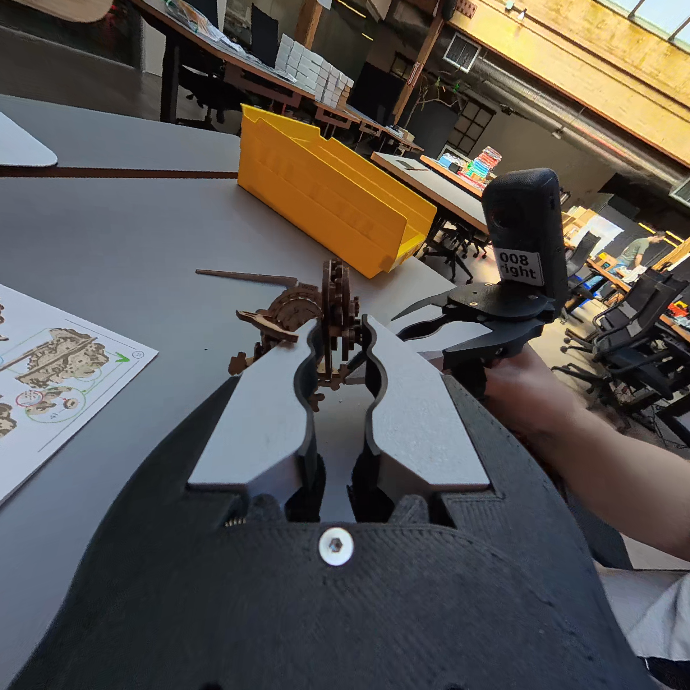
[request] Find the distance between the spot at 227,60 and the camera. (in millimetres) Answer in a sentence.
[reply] The distance between the lens and the spot at 227,60 is 1657 millimeters.
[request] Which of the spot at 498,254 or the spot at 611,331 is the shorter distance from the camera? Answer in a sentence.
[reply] The nearer to the camera, of the spot at 498,254 and the spot at 611,331, is the spot at 498,254.
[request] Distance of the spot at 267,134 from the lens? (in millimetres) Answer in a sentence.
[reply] Seen from the camera, the spot at 267,134 lies at a depth of 393 millimeters.
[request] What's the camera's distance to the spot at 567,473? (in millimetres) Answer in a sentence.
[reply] Along the camera's viewing axis, the spot at 567,473 is 273 millimeters out.
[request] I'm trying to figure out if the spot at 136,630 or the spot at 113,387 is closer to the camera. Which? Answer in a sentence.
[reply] Out of the spot at 136,630 and the spot at 113,387, closest to the camera is the spot at 136,630.
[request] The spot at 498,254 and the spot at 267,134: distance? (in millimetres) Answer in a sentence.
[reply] The actual distance between the spot at 498,254 and the spot at 267,134 is close to 353 millimeters.
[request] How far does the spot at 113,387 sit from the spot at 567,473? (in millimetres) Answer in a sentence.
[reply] A straight line from the spot at 567,473 to the spot at 113,387 would be 375 millimeters long.
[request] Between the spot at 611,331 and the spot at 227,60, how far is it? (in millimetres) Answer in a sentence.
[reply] Measured in 3D, the distance from the spot at 227,60 to the spot at 611,331 is 3258 millimeters.
